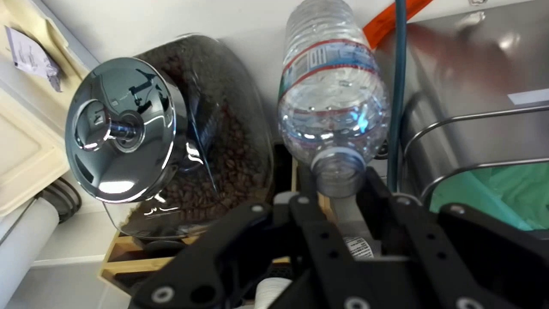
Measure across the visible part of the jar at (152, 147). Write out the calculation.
Physical span: about 19.9 cm
Edges: (74, 173), (262, 111)
Span in the image = sqrt((262 - 74)^2 + (173 - 111)^2) = 198 px
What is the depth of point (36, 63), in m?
0.40
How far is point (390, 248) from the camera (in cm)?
12.5
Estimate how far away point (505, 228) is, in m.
0.11
